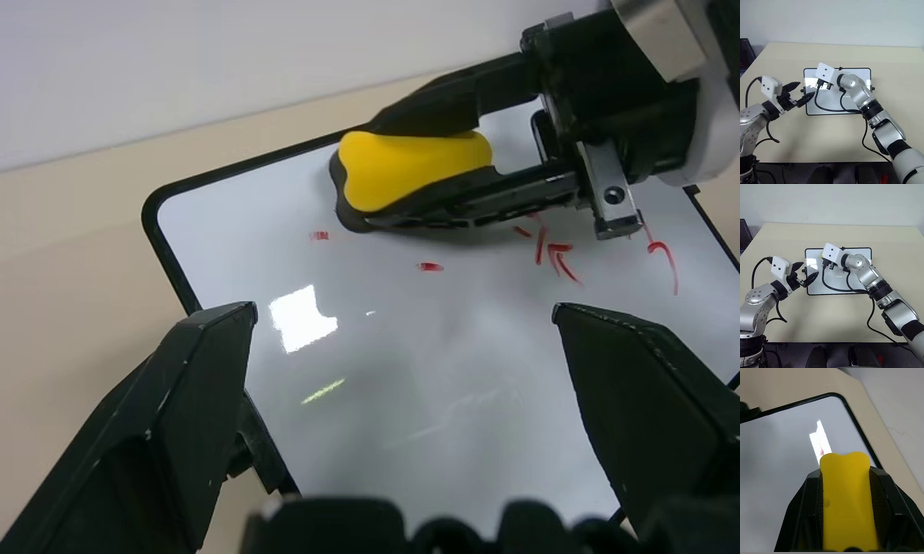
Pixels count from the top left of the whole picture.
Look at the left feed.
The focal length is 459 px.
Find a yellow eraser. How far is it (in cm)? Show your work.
Position in the image: (428, 162)
Edge pixels: (344, 171), (471, 171)
Apparent size = 471 − 344 = 127 px
True size ≈ 4.5 cm
Distance from the camera = focal length × true size ÷ apparent size = 459 × 4.5 ÷ 127 = 16.3 cm
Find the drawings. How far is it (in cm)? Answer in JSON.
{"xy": [554, 247], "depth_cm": 19.2}
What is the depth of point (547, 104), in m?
0.156
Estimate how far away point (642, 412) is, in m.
0.073
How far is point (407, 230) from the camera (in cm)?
17.5
